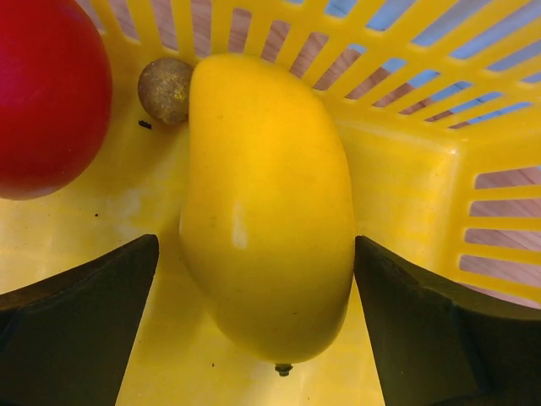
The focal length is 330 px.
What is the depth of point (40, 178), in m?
0.101
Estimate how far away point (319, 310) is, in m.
0.112
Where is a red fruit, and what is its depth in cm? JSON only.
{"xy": [55, 69], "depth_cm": 9.0}
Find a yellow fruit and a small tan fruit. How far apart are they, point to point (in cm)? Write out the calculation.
Yellow fruit: pixel (267, 224), depth ~ 10.4 cm
Small tan fruit: pixel (164, 79), depth ~ 13.3 cm
Difference in the image plane ~ 7.0 cm
Depth difference = 13.3 - 10.4 = 2.9 cm
Total distance = sqrt(difference in the image plane**2 + depth difference**2) = sqrt(7.0**2 + 2.9**2) = 7.6 cm
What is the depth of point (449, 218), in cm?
17.5
